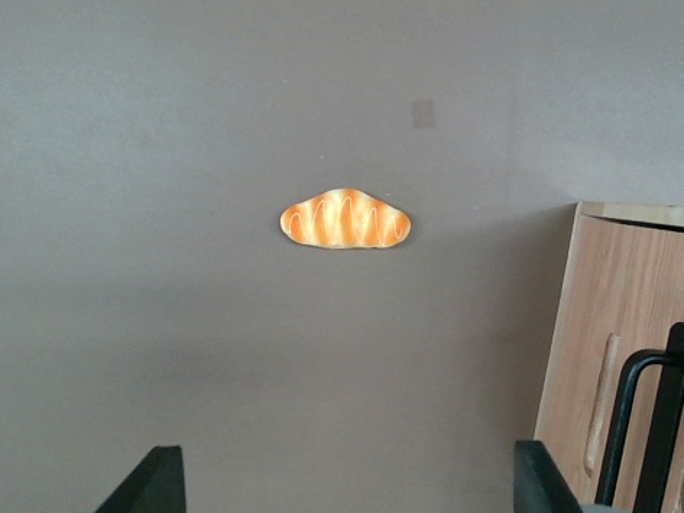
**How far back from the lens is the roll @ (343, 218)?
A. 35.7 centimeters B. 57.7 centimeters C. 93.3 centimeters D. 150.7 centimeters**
B

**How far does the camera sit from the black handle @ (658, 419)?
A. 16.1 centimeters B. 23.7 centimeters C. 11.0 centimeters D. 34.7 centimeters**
D

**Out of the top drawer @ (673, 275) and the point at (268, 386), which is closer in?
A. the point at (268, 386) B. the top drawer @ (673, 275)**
B

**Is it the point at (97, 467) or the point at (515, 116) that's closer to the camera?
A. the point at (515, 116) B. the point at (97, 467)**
A

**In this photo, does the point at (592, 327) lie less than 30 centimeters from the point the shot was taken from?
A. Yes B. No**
B

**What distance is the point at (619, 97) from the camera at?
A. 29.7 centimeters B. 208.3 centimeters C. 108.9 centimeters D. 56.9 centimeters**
D

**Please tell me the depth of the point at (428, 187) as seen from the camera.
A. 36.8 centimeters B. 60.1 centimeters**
B

